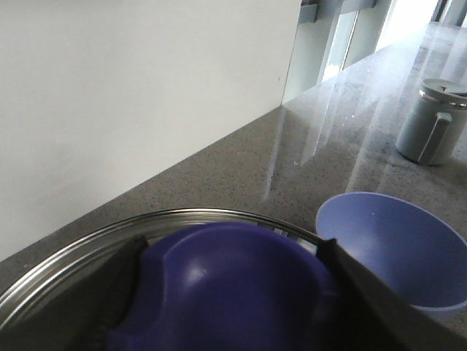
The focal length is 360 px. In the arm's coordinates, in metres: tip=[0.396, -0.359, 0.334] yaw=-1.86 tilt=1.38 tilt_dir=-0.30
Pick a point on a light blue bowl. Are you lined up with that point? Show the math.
Light blue bowl: pixel (406, 245)
Going straight down, the gripper lands at: (232, 263)
Gap right in the image ≈ 0.207 m
Gap up in the image ≈ 0.207 m
Image right, in the arm's axes = (cos(yaw), sin(yaw)) = (cos(-1.86), sin(-1.86)) = (-0.285, -0.958)
Image up, in the arm's axes = (-sin(yaw), cos(yaw)) = (0.958, -0.285)
Move = gap right × image right + gap up × image up = 0.207 × (-0.285, -0.958) + 0.207 × (0.958, -0.285) = (0.139, -0.257) m
New position = tip + move = (0.396, -0.359) + (0.139, -0.257) = (0.535, -0.616) m
Distance to move = √(0.139² + (-0.257)²) = 0.292 m
Lined up (within 0.02 m)? 0.292 ≥ 0.02, so no
